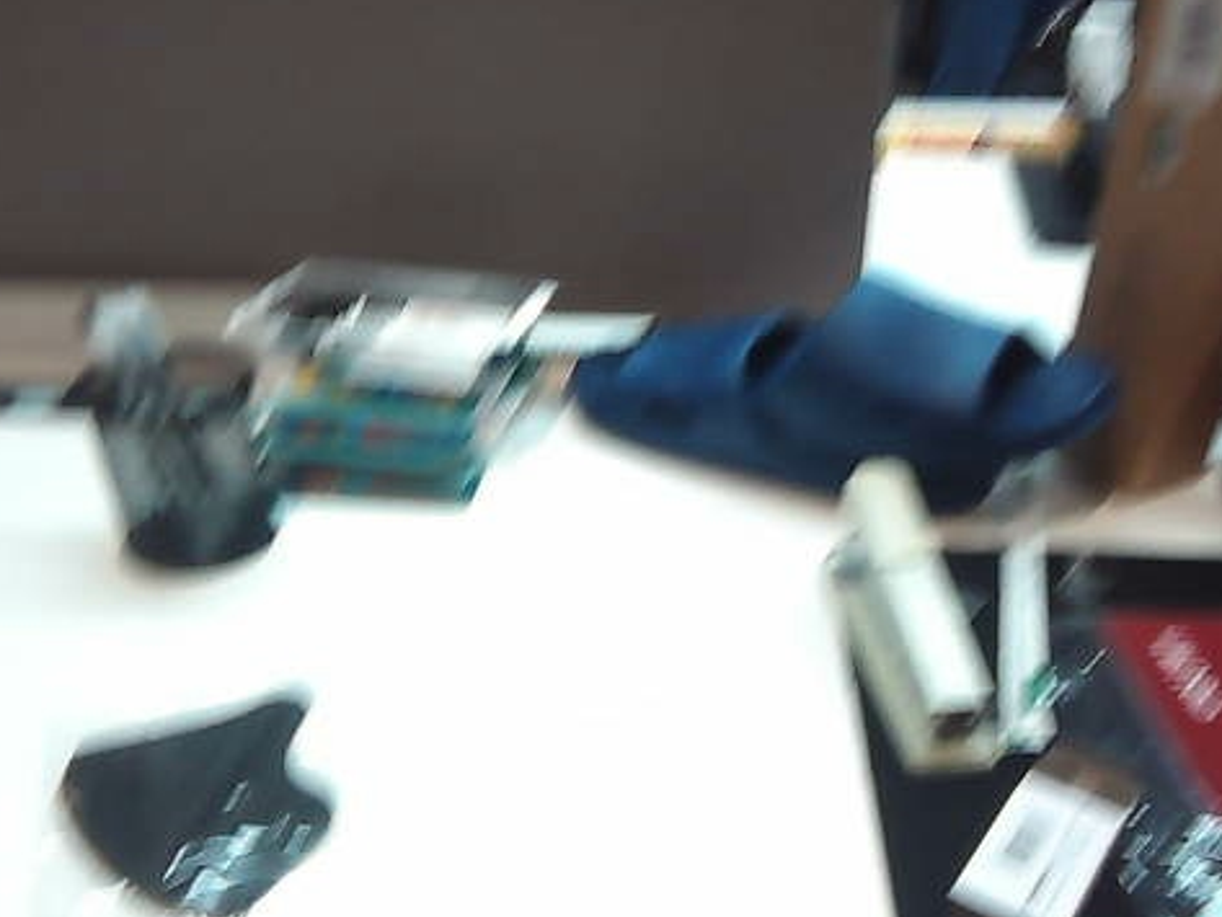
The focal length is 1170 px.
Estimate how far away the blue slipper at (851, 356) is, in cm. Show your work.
Real size ~ 12.0 cm
Endpoints: (818, 487), (872, 275)
Size in pixels = sqrt((872 - 818)**2 + (487 - 275)**2) = 219 px
Distance from the camera = focal length * real size / size in pixels = 1170 * 12.0 / 219 = 64.1 cm
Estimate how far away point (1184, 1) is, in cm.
55.6
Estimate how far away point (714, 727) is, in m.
0.517
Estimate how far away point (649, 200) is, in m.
0.787
